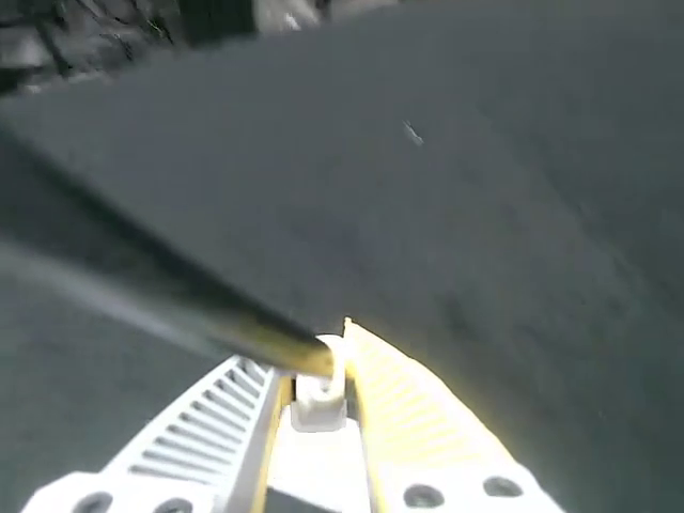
The scene depth at the small white plug at (317, 401) is 4 inches.
Measured from the camera, the point at (149, 84) is 12 inches away.
Of the point at (662, 440) and the point at (245, 127), the one sitting further away is the point at (245, 127).
